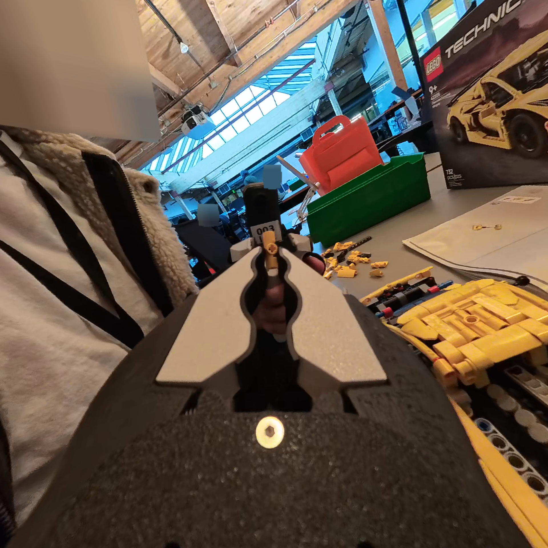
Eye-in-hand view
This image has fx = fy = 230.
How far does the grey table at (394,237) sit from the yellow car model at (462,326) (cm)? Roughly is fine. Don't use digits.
Thirty-five centimetres.
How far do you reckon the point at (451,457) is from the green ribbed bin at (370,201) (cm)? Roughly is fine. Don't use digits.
Fifty-seven centimetres.
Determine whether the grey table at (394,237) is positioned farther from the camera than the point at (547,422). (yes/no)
Yes.
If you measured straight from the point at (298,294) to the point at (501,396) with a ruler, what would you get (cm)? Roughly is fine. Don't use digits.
Thirteen centimetres.
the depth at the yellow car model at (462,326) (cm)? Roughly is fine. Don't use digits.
Fourteen centimetres.
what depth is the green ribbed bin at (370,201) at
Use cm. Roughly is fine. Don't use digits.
Fifty-four centimetres.
